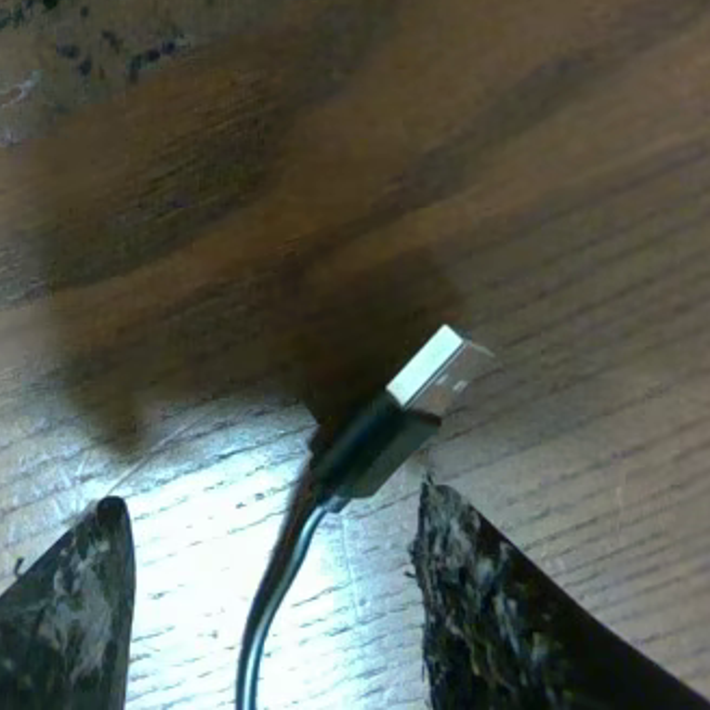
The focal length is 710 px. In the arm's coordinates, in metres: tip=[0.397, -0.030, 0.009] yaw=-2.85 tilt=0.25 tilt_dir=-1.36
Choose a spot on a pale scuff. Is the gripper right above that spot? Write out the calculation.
Pale scuff: at (40, 29)
Spot straight below the gripper: (254, 506)
Gap right in the picture ≈ -0.030 m
Gap up in the picture ≈ 0.073 m
Picture right, in the arm's axes = (cos(yaw), sin(yaw)) = (cos(-2.85), sin(-2.85)) = (-0.958, -0.287)
Picture up, in the arm's axes = (-sin(yaw), cos(yaw)) = (0.287, -0.958)
Move = gap right * picture right + gap up * picture up = -0.030 * (-0.958, -0.287) + 0.073 * (0.287, -0.958) = (0.050, -0.061) m
Target = tip + move = (0.397, -0.030) + (0.050, -0.061) = (0.447, -0.091) m
Length of the move = sqrt(0.050^2 + (-0.061)^2) = 0.079 m
Lined up (within 0.02 m)? 0.079 >= 0.02, so no
